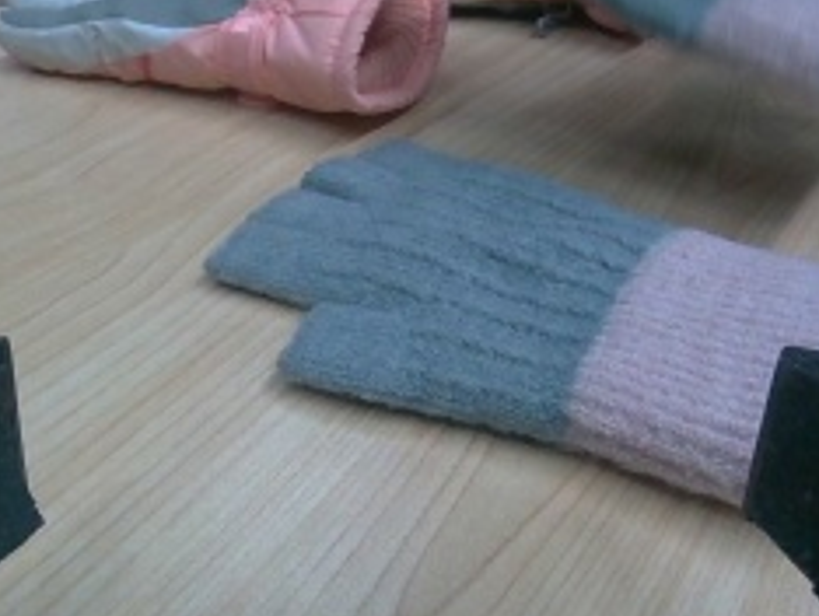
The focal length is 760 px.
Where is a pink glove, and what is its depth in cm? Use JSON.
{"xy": [292, 22], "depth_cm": 26.8}
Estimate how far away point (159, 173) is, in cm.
26.3
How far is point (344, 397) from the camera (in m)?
0.18
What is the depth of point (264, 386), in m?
0.18
